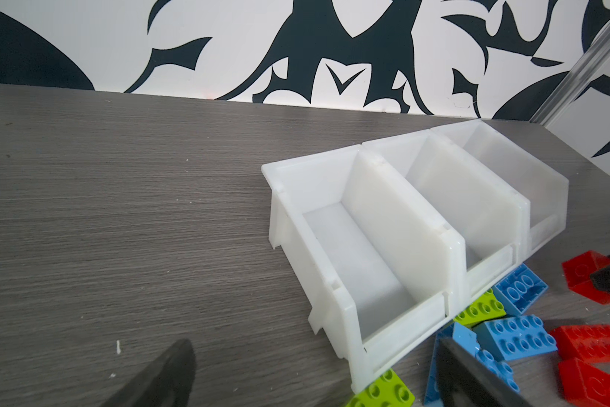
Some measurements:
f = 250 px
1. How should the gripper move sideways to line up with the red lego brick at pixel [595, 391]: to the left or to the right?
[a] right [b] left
[a]
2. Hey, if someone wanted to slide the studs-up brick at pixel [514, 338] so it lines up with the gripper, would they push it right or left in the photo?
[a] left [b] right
[a]
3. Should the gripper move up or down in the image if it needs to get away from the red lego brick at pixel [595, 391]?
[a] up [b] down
[a]
